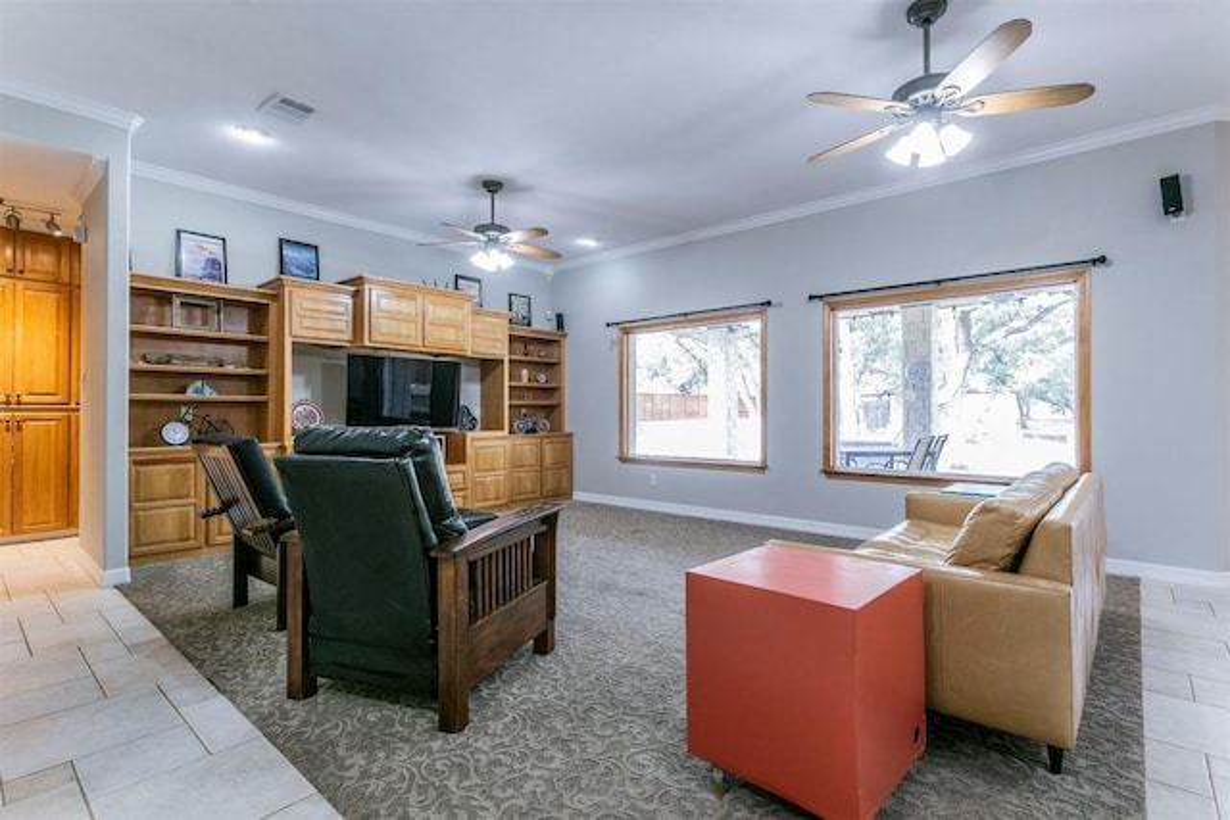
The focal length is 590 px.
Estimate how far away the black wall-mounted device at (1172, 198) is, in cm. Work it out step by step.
Edge pixels: (1170, 174), (1175, 217)
Physical size ≈ 27.8 cm
Apparent size = √((1175 - 1170)² + (217 - 174)²) = 43 px
Depth = focal length · physical size / apparent size = 590 · 27.8 / 43 = 381.4 cm
